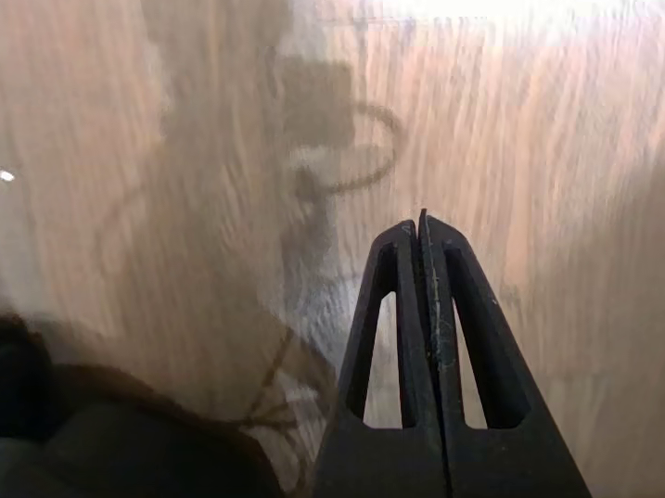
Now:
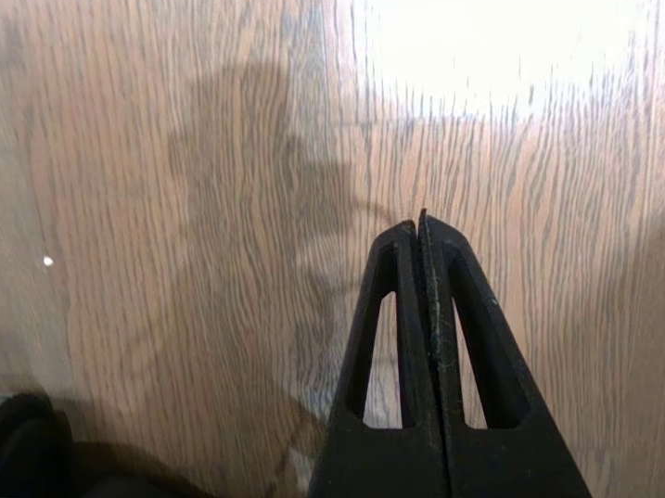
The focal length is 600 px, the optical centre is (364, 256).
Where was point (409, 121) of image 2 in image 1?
[411, 20]
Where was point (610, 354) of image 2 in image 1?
[617, 281]
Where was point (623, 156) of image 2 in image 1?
[652, 65]
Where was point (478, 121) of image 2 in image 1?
[490, 22]
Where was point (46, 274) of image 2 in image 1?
[7, 191]
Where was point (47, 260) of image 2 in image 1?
[6, 174]
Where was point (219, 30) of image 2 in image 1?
out of view
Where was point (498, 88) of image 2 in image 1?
out of view
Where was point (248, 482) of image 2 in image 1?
[236, 404]
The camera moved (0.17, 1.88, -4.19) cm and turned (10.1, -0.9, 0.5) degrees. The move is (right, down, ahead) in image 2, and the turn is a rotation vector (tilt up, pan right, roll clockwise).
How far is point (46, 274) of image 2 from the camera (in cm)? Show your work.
In image 1: (7, 191)
Lens distortion: small
Corrected for the turn = (7, 191) rotated by (-10.1, 0.9, -0.5) degrees = (21, 300)
Parallax in y = 300 - 274 = 26 px
Pixels from centre = 300 - 256 = 44 px
Depth = (focal length * move down - pixels from centre * move ahead) / parallax = (600 * 1.88 - 44 * (-4.19)) / 26 = (1128 - (-184.36)) / 26 = 1312.36 / 26 = 50.5 cm
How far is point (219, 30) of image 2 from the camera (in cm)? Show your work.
In image 1: out of view, so can't triangulate
Depth by eye: about 45.0 cm
